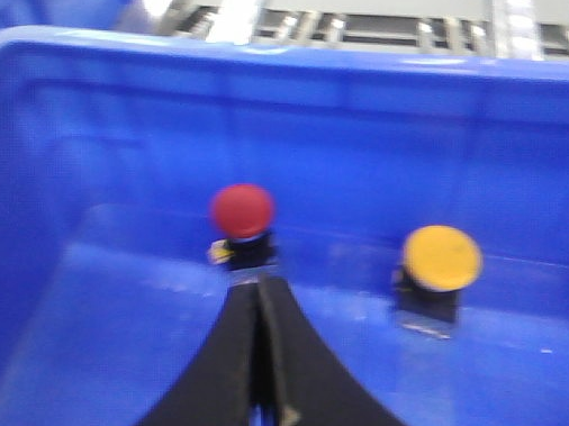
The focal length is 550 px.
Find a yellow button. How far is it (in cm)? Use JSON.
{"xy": [443, 257], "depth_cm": 27.8}
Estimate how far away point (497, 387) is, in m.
0.302
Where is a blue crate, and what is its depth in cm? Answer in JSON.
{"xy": [57, 170], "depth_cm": 35.9}
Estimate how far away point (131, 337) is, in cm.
34.1
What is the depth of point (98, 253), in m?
0.380
